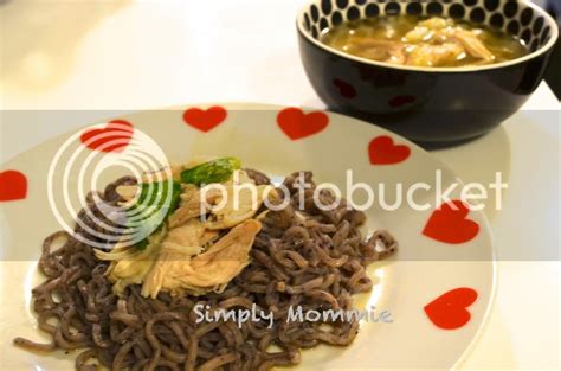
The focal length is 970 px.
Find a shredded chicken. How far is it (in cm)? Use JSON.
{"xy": [202, 264], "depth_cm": 42.5}
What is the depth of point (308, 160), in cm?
50.7
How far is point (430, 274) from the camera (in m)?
0.43
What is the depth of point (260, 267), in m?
0.44
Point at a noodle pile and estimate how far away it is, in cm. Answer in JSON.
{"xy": [171, 324], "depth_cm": 41.8}
